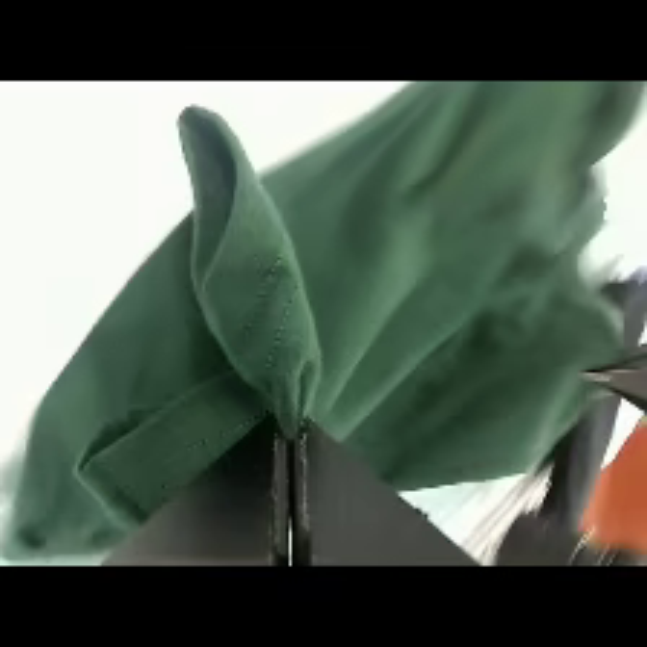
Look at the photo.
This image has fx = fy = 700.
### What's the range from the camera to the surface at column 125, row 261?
26 centimeters

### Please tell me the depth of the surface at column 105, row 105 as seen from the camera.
23 centimeters

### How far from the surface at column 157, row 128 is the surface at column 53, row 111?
4 centimeters

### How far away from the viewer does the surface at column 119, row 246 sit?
25 centimeters

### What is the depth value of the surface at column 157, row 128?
25 centimeters

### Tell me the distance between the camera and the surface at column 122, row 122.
24 centimeters

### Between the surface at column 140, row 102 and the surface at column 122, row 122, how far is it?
1 centimeter

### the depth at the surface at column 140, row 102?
24 centimeters

